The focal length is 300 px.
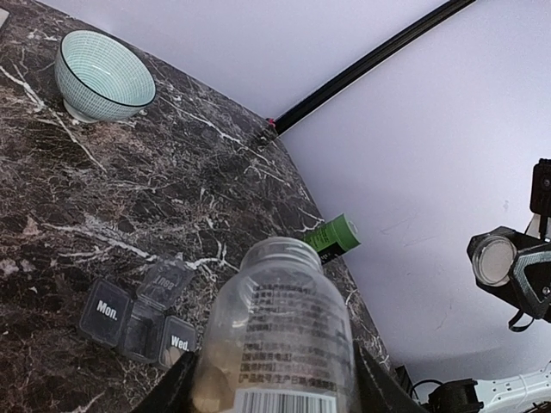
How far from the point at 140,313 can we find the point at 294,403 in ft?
0.508

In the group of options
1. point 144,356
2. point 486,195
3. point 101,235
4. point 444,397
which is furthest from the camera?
point 486,195

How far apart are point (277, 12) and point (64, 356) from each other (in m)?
0.611

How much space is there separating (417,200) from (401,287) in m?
0.207

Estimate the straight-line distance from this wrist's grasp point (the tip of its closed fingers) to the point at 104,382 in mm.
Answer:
132

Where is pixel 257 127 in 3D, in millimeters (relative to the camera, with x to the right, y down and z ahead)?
(-23, -182, 656)

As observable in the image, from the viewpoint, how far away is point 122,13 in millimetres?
361

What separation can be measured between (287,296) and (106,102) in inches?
8.43

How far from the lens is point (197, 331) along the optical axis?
0.233 metres

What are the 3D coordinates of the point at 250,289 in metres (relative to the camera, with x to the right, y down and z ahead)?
(-0.005, 0.025, 0.087)

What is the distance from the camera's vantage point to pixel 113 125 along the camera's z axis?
28.0 cm

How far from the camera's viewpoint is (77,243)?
0.185 metres

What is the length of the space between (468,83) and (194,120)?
65.6 cm

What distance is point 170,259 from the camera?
0.836 ft

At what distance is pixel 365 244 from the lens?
0.687 metres

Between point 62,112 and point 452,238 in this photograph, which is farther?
point 452,238

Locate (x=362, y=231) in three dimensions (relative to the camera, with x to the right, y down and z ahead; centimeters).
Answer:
(23.0, 5.6, 69.3)

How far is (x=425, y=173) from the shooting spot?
2.048 ft

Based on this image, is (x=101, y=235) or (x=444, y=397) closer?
(x=101, y=235)

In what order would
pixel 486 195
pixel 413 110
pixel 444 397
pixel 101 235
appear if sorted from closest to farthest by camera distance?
pixel 101 235 → pixel 444 397 → pixel 486 195 → pixel 413 110

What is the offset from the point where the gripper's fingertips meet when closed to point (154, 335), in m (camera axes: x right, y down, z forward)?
(-0.079, 0.032, 0.085)

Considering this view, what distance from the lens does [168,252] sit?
257 millimetres

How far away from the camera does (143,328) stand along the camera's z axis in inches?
6.83

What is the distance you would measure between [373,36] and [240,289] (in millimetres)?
779

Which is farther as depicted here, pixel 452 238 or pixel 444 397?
pixel 452 238

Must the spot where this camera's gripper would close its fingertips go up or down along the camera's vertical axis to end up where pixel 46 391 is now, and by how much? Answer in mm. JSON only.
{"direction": "down", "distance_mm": 51}

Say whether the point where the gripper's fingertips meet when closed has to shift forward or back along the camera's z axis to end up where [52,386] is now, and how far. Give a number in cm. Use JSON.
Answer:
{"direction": "forward", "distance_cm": 2.4}
